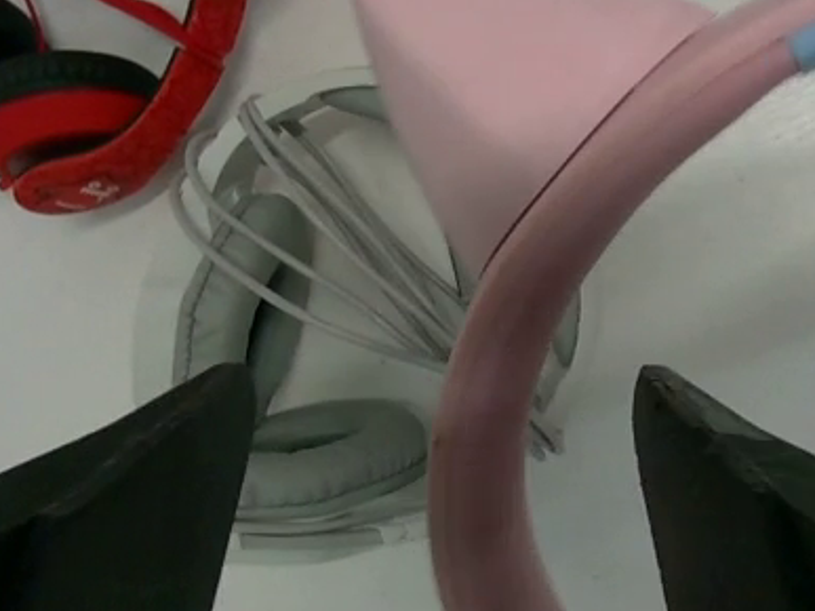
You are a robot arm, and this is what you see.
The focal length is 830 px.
Operator: True or false: from the camera, it is false that the headphones at pixel (74, 131) is right of the pink cat-ear headband at pixel (641, 70)?
Robot: true
Operator: If a divider is placed between the headphones at pixel (74, 131) and the pink cat-ear headband at pixel (641, 70), on which side of it in the image does the headphones at pixel (74, 131) end up, left or right?
Robot: left
